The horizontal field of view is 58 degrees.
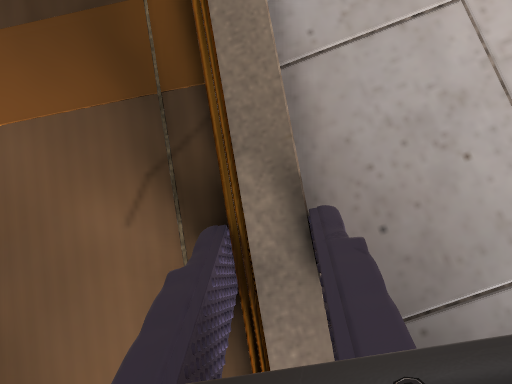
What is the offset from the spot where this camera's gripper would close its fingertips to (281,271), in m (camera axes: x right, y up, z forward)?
(0.003, -0.009, -0.011)

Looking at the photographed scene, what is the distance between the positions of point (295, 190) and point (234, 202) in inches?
0.96

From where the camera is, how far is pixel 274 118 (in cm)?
18.3

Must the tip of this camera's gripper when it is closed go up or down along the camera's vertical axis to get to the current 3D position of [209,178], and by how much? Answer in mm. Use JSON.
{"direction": "up", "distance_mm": 27}

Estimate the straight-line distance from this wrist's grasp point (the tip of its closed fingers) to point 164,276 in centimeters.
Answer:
4.8

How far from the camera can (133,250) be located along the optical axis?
0.20m

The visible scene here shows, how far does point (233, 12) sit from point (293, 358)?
0.14 m

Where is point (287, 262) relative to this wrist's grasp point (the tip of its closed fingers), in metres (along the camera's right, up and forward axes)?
(0.005, -0.006, -0.011)

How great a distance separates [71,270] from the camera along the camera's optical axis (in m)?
0.20

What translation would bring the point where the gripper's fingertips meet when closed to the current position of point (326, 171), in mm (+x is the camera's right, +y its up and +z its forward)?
(69, 43, 309)

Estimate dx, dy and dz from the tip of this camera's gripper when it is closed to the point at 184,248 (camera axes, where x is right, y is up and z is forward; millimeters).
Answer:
(-37, -3, 8)

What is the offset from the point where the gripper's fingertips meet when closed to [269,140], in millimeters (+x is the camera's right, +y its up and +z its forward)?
(-2, 41, -3)

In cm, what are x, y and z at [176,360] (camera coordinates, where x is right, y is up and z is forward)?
(-1.7, -3.7, 10.1)

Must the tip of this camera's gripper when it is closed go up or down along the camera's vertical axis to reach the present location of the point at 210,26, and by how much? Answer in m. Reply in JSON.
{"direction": "up", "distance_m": 0.090}

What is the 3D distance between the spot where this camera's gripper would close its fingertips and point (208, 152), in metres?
0.05

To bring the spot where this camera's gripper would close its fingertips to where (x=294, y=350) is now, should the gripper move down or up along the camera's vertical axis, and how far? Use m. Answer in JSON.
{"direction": "down", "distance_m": 0.037}

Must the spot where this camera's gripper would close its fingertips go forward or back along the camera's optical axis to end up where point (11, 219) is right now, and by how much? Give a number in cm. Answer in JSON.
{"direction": "forward", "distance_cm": 2.1}

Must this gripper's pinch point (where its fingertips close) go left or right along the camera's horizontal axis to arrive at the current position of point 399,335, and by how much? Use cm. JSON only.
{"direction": "right", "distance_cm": 2.2}

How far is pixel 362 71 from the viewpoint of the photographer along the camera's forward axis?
50.5 centimetres

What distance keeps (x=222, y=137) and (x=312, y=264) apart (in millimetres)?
62
